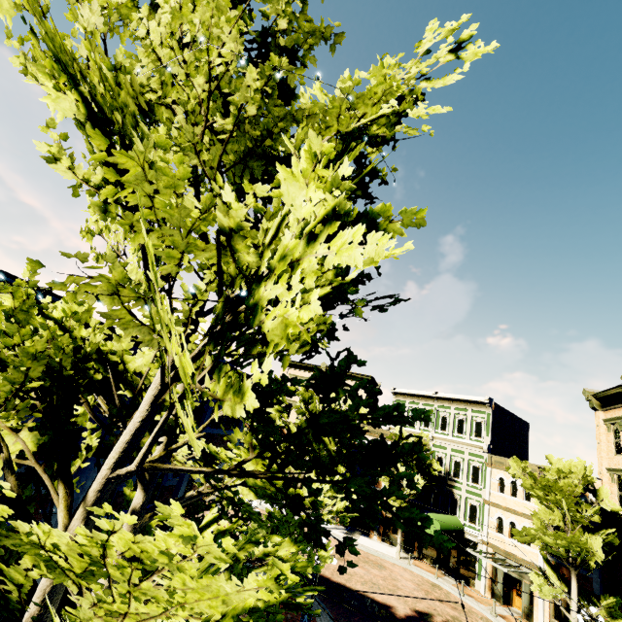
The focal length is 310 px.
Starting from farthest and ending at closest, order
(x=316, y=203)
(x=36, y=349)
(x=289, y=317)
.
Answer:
1. (x=36, y=349)
2. (x=316, y=203)
3. (x=289, y=317)

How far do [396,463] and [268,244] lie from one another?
267 cm

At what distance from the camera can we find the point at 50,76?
3877 millimetres

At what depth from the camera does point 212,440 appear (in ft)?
44.2

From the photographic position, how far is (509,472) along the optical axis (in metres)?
19.3

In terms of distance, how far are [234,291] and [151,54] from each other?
399cm

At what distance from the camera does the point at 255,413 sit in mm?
3312

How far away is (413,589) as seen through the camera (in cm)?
2106

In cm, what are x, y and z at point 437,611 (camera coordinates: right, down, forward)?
(770, 1827, 1889)

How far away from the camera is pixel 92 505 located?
4.14 meters

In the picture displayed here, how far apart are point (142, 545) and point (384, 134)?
754cm

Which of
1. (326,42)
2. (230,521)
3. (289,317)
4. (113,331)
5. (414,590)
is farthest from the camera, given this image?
(414,590)

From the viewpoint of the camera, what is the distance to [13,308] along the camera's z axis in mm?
4309

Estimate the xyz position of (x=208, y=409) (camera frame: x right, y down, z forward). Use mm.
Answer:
(-4204, 4044, 12750)

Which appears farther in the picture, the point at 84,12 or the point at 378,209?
the point at 84,12

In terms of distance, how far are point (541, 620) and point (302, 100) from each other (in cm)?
3120

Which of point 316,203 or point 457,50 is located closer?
point 316,203

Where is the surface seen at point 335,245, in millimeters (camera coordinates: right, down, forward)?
(189, -501, 2375)

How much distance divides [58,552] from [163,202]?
3.23 m

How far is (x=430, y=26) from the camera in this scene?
693 cm

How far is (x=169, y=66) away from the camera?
4.24m

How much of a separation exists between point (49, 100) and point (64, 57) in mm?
585

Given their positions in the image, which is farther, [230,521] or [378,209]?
[230,521]
